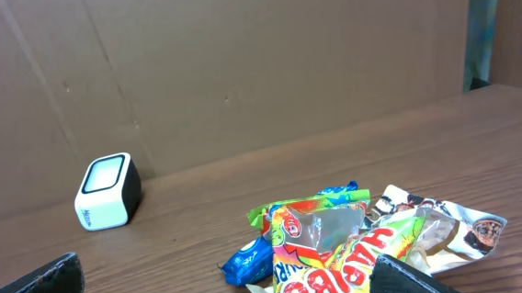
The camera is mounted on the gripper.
<question>If the blue packet at pixel (249, 261) and the white barcode scanner traded places, would the white barcode scanner then be on the left or right of the blue packet at pixel (249, 261) in the photo?</question>
<answer>right</answer>
<question>Which side of the blue packet at pixel (249, 261) needs a block so the white barcode scanner can't slide sideways into it, left or right, from the camera's view?</question>
<answer>left</answer>
<question>If a sensor reports each object's distance from the lens in meters, which reading would be lower, the blue packet at pixel (249, 261) or the white barcode scanner?</question>
<answer>the blue packet</answer>
<question>Moving straight at a fixed speed, which of the white barcode scanner or the blue packet at pixel (249, 261) would take the camera fewer seconds to touch?</question>
<answer>the blue packet</answer>
<question>Trimming the image upward from its lower edge, which of the white barcode scanner or the blue packet at pixel (249, 261) is the last to be trimmed off?</question>
<answer>the white barcode scanner</answer>
<question>To drag a selection box from the center of the blue packet at pixel (249, 261) to the center of the white barcode scanner in top-origin pixel coordinates, would the y displacement be positive or negative?</question>
<answer>negative</answer>
